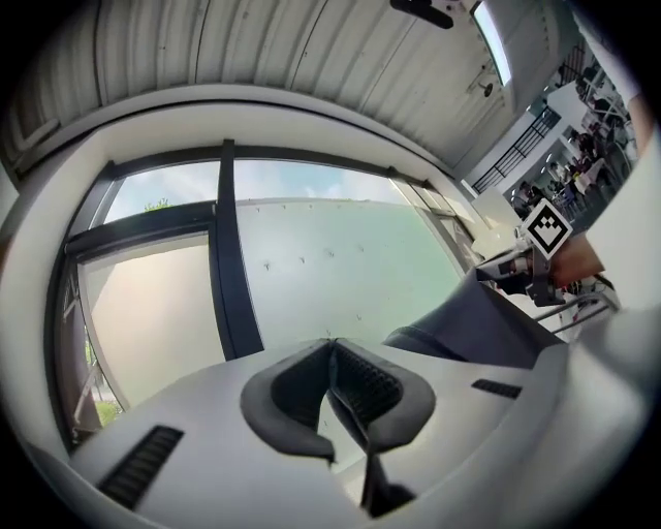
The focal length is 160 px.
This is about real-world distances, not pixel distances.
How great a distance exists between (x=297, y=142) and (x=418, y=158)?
1.563m

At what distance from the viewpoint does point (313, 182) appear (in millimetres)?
1020

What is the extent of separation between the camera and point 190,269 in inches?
20.00

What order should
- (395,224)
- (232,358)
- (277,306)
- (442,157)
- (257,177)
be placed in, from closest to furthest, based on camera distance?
1. (232,358)
2. (277,306)
3. (257,177)
4. (395,224)
5. (442,157)

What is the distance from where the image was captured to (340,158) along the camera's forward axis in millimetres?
1291

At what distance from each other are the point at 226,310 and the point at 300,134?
127.0 cm

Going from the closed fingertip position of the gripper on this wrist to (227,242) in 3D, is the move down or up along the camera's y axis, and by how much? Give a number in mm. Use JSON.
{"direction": "up", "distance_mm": 135}

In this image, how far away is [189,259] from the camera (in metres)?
0.515

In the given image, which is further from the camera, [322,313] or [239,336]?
[322,313]

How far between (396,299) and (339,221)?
53.2 cm

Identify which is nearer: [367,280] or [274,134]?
[367,280]

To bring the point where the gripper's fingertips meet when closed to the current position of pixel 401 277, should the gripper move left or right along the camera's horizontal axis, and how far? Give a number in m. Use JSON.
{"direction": "right", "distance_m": 0.397}

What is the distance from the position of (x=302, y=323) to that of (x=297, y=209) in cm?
59.3

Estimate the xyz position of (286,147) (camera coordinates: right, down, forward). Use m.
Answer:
(-0.347, -0.931, 1.021)

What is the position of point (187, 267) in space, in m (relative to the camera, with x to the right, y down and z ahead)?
(-0.587, 0.004, 0.505)

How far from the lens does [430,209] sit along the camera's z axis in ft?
4.479

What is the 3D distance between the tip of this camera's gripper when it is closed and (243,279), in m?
0.428

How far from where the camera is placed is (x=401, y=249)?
3.231ft

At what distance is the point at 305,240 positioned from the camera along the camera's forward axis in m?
0.729

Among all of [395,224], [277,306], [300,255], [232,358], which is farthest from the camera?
[395,224]

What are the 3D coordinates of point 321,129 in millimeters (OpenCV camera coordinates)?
(-72, -1064, 984)

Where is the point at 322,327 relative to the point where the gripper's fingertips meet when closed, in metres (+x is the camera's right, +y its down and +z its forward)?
(-0.039, 0.177, 0.454)

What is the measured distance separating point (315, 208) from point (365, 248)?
367 millimetres

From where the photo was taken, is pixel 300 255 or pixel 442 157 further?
pixel 442 157

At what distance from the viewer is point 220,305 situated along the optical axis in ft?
1.294

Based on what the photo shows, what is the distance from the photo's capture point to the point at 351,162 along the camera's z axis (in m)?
1.357

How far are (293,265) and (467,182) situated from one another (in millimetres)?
4410
